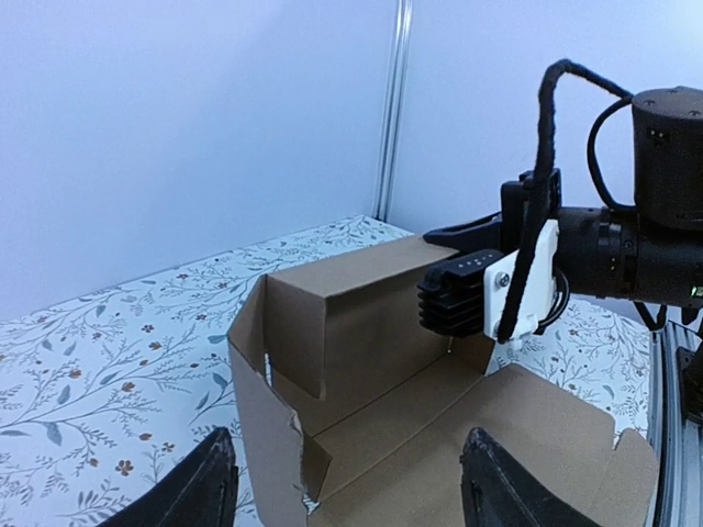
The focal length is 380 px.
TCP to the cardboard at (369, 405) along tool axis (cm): 20
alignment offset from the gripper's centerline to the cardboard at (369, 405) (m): 0.02 to the right, then 0.20 down
